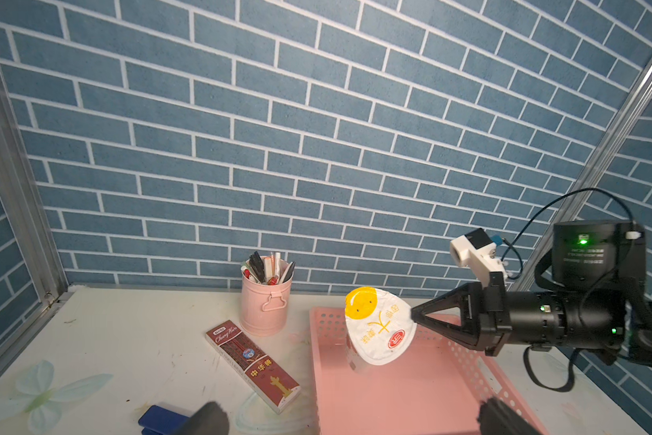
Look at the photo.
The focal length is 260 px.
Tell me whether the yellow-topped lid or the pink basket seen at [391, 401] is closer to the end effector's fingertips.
the yellow-topped lid

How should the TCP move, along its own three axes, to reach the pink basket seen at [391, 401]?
6.9 cm right, then 33.4 cm down, then 23.9 cm forward

